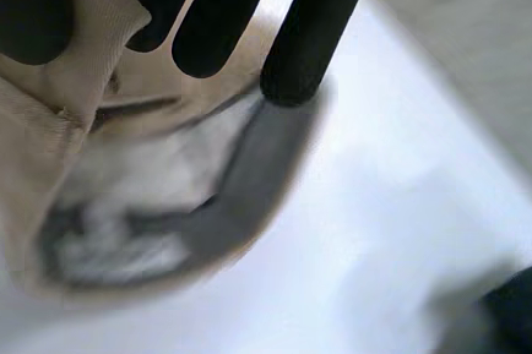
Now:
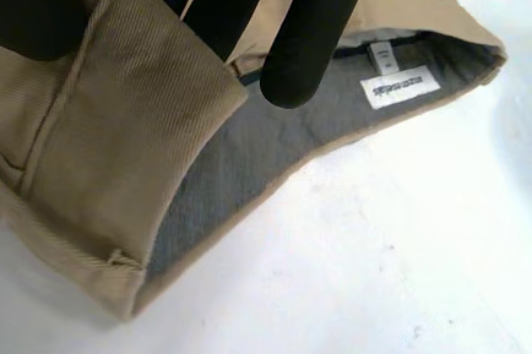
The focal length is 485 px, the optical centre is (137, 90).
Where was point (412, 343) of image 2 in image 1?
out of view
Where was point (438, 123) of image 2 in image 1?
[271, 293]
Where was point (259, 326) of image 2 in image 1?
out of view
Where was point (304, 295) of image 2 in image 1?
out of view
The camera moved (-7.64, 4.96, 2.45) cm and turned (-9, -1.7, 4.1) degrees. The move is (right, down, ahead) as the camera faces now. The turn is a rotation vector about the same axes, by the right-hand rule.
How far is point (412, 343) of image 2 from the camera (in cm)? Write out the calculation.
Same point in image 1: out of view, so can't triangulate
Depth by eye ≈ 19.4 cm
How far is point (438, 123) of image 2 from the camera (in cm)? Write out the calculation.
Same point in image 1: (271, 293)
Lens distortion: small
With the camera's turn undone = (271, 293) rotated by (9, 1.7, -4.1) degrees = (291, 200)
Parallax in x = 291 - 438 = -147 px
Pixels from centre = 291 - 137 = 154 px
Depth = (focal length * move right - pixels from centre * move ahead) / parallax = (485 * (-7.64) - 154 * 2.45) / (-147) = (-3705.4 - 377.3) / (-147) = -4082.7 / (-147) = 27.8 cm
